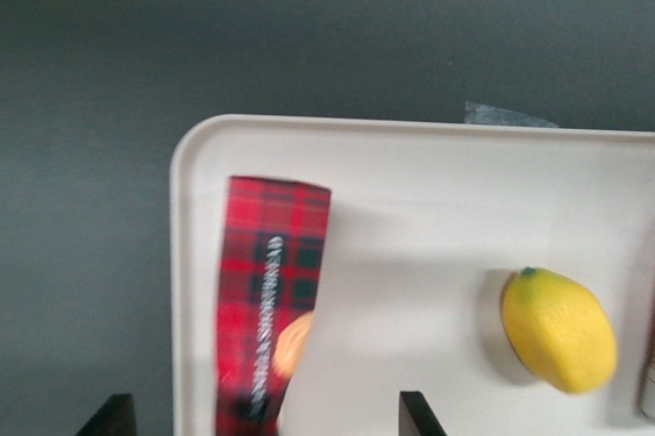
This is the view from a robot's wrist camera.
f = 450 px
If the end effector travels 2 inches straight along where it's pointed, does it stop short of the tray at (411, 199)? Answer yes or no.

yes

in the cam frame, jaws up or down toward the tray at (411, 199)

up

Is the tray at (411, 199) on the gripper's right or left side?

right

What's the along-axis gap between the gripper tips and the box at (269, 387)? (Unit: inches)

0.4

